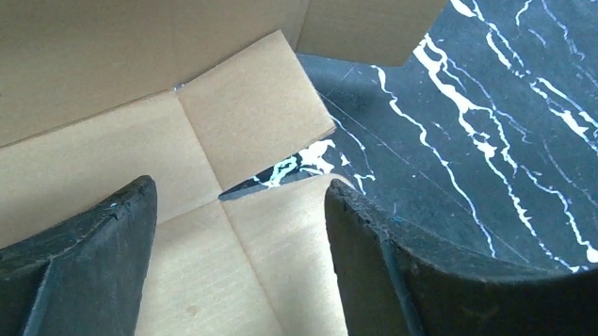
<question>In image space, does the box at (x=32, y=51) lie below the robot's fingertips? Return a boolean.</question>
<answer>false</answer>
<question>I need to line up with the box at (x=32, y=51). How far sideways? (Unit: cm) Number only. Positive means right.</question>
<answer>-7.1</answer>
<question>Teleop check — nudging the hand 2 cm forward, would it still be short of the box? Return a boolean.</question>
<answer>true</answer>
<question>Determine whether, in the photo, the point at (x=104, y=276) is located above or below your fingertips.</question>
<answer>below</answer>
